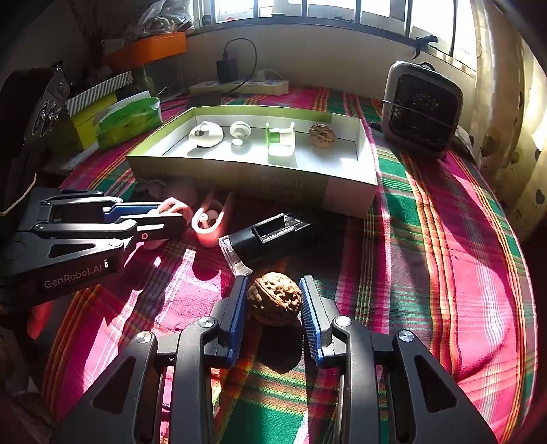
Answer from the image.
1. How much farther than the surface at <254, 332> is the surface at <390, 172> from the camera? Round it.
10 cm
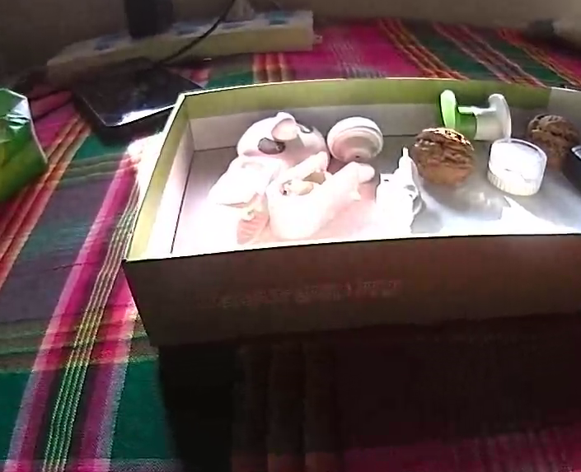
2. How much farther than the surface at <114, 449> is the surface at <419, 188> from the camera? Round it.
10 cm
